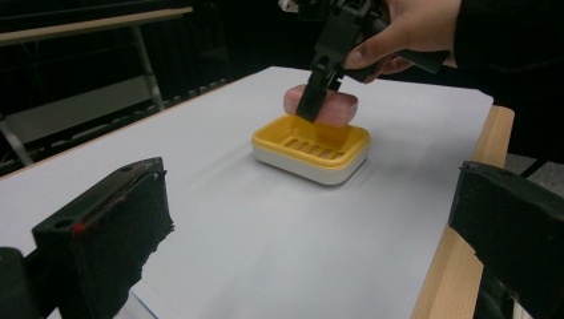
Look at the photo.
<question>Tell which is farther away: the yellow soap dish @ [311, 146] or the point at [174, 125].</question>
<answer>the point at [174, 125]</answer>
<question>Work out how far the point at [221, 104] is from the camera's viewpoint. Measure in m.</question>
<answer>0.566 m</answer>
<question>The point at [373, 166] is less than 0.2 m from camera, true? (Y/N)</question>
<answer>N</answer>
<question>How far is the point at [99, 72] from where the picture was taken? Measure in m.</question>
<answer>1.782 m</answer>
<question>Is it the point at [205, 274] or the point at [246, 109] that's farther from the camera?</question>
<answer>the point at [246, 109]</answer>
<question>Distance of the point at [221, 104] relative to the yellow soap dish @ [311, 146]? Measure in m.</question>
<answer>0.262 m</answer>
<question>distance from camera to the point at [448, 106]? Measure in m.</question>
<answer>0.477 m</answer>
